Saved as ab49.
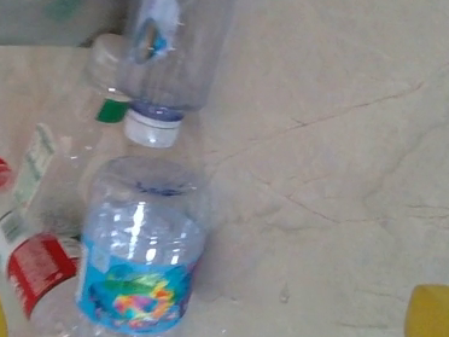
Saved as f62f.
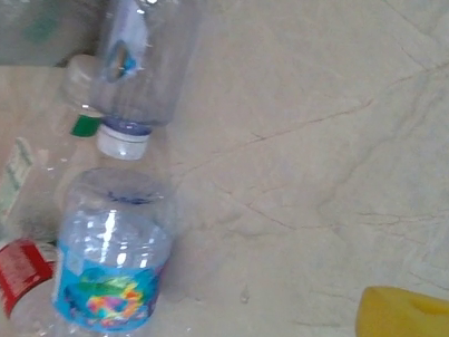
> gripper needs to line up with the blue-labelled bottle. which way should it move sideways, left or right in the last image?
Left.
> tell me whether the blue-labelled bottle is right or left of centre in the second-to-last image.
Left.
